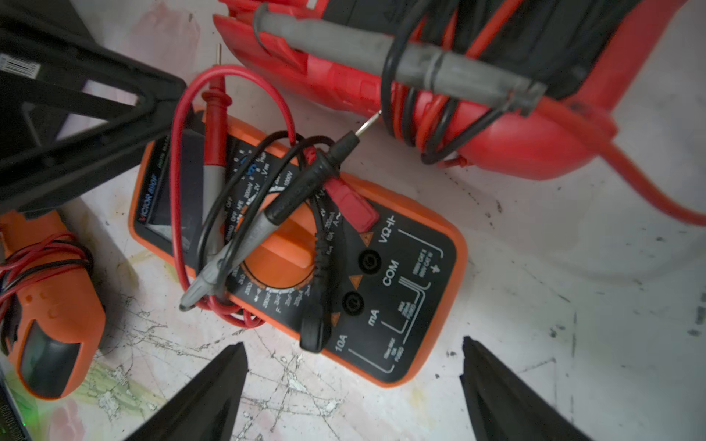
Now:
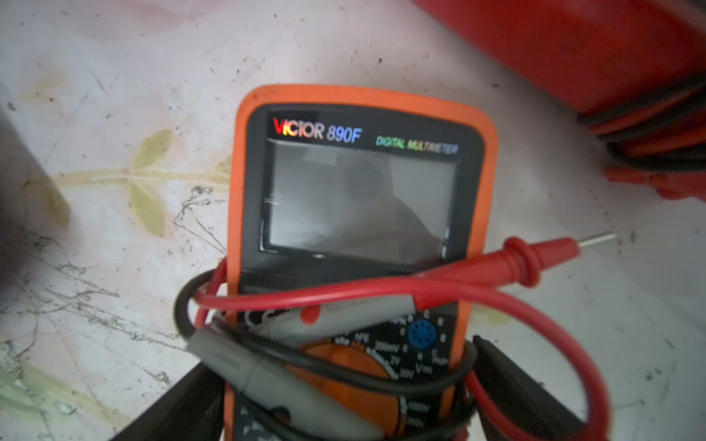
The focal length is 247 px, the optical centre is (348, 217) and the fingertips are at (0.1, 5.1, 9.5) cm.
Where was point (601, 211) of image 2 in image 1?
[464, 192]
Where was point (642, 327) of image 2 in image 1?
[532, 287]
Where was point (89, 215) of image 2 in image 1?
[147, 277]
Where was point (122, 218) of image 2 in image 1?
[162, 276]
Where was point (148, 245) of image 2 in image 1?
[176, 290]
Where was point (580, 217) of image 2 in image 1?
[449, 201]
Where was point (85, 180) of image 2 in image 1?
[143, 257]
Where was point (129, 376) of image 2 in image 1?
[180, 381]
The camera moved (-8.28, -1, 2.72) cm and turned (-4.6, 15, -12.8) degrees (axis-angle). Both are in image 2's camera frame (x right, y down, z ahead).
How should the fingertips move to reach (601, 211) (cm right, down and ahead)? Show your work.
Match in image 1: (464, 192)
Lens distortion: small
Without the rotation = (464, 192) rotated by (4.6, -15, 12.8) degrees = (398, 192)
Shift in x = 398 − 601 = -203 px
Pixels from centre = 398 − 348 = 50 px
Depth = (focal length × move right − pixels from centre × move ahead) / shift = (247 × (-8.28) − 50 × 2.72) / (-203) = (-2045.16 − 136) / (-203) = -2181.16 / (-203) = 10.7 cm
Right of the camera = (x − centre x) × depth / focal length = (601 − 348) × 10.7 / 247 = 11.0 cm
Down from the camera = (y − centre y) × depth / focal length = (211 − 217) × 10.7 / 247 = -0.3 cm
From the fingertips = (right, down, depth) − fingertips = (11.0, -0.3, 10.7) − (0.1, 5.1, 9.5) = (10.9, -5.4, 1.2) cm
Would closing now pinch that exact spot? no
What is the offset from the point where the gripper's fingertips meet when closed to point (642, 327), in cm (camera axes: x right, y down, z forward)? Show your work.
Match in image 1: (532, 287)
Lens distortion: small
Without the rotation = (532, 287) rotated by (4.6, -15, 12.8) degrees = (430, 285)
Shift in x = 430 − 642 = -212 px
Pixels from centre = 430 − 348 = 82 px
Depth = (focal length × move right − pixels from centre × move ahead) / shift = (247 × (-8.28) − 82 × 2.72) / (-212) = (-2045.16 − 223.04) / (-212) = -2268.2 / (-212) = 10.7 cm
Right of the camera ≈ 12.7 cm
Down from the camera ≈ 4.5 cm
From the fingertips = (right, down, depth) − fingertips = (12.7, 4.5, 10.7) − (0.1, 5.1, 9.5) = (12.6, -0.6, 1.2) cm
Would closing now pinch that exact spot? no
